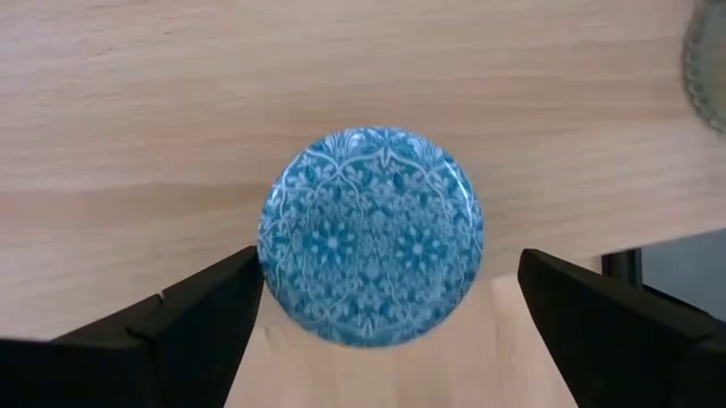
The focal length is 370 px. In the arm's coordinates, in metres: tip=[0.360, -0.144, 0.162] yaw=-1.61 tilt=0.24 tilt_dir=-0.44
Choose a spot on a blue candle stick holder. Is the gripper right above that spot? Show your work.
Blue candle stick holder: at (371, 234)
Where the gripper would land: (397, 266)
Offset right in the picture: about -0.010 m
Offset up in the picture: about 0.013 m
Picture right, in the arm's axes = (cos(yaw), sin(yaw)) = (cos(-1.61), sin(-1.61)) = (-0.039, -0.999)
Picture up, in the arm's axes = (-sin(yaw), cos(yaw)) = (0.999, -0.039)
Move = offset right * picture right + offset up * picture up = -0.010 * (-0.039, -0.999) + 0.013 * (0.999, -0.039) = (0.013, 0.009) m
Goal = tip + move = (0.360, -0.144) + (0.013, 0.009) = (0.373, -0.135) m
Length of the move = sqrt(0.013^2 + 0.009^2) = 0.016 m
Lined up (within 0.02 m)? 0.016 < 0.02, so yes
